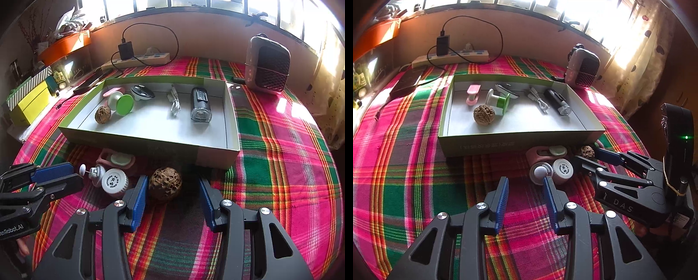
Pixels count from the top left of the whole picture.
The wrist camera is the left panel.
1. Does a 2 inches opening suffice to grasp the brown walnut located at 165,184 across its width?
yes
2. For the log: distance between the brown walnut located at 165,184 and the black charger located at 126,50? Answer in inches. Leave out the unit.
19
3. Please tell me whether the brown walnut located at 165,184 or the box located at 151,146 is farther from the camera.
box
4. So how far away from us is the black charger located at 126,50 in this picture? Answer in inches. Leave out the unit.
14
